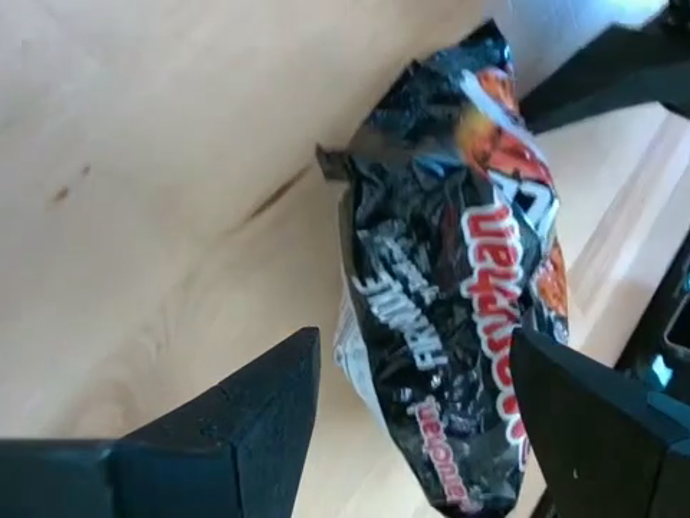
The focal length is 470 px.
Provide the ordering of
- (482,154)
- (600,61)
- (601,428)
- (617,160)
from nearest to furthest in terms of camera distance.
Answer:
(601,428) → (482,154) → (600,61) → (617,160)

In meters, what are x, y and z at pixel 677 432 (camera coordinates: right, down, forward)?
(0.044, 0.023, 0.058)

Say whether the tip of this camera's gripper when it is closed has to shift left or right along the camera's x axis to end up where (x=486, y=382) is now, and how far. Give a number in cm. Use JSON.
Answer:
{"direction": "right", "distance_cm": 2.2}

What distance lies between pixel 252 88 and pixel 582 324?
21.9 centimetres

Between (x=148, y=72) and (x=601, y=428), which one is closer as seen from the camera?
(x=601, y=428)

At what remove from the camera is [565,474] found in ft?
0.26

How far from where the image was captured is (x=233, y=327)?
14.2 centimetres

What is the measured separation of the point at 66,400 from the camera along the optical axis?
12.0 centimetres

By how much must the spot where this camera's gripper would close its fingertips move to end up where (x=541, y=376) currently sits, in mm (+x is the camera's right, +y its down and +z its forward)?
(22, 2, -21)

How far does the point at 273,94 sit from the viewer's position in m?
0.14

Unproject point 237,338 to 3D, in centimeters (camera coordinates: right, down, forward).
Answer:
(-3.2, 2.4, 14.4)

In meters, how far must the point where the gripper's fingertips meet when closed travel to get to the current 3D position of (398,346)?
0.02

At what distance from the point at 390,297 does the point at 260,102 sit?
0.07 metres

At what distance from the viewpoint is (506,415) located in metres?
0.12

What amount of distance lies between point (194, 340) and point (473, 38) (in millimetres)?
138

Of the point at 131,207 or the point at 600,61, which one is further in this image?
the point at 600,61

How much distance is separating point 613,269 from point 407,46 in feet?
0.61

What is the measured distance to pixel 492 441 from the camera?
0.12 m

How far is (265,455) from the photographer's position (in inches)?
2.74

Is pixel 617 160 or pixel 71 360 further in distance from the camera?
pixel 617 160

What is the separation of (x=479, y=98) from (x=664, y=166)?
0.662 ft

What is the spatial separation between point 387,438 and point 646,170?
21.4 centimetres

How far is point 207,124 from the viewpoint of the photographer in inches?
5.01

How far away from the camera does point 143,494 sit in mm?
40

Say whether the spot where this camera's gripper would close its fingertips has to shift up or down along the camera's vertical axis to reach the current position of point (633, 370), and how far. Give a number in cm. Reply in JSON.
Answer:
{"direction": "down", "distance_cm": 5.1}

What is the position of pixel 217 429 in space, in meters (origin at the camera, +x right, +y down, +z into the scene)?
(-0.017, 0.022, 0.062)

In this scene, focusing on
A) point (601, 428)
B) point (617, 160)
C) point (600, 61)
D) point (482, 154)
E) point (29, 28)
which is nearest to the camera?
point (601, 428)
